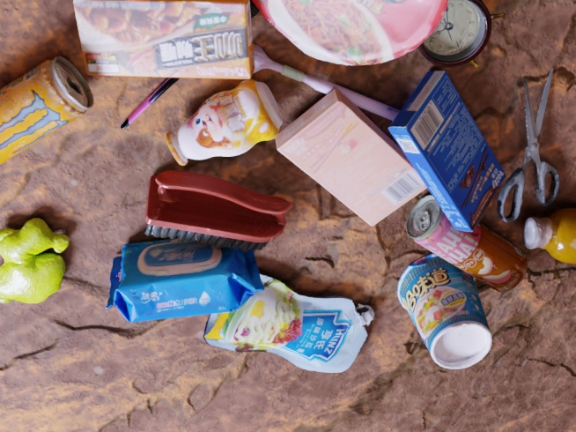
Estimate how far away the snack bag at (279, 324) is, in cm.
94.7
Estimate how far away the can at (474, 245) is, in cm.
91.8
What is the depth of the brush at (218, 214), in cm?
82.9
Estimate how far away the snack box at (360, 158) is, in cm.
83.9
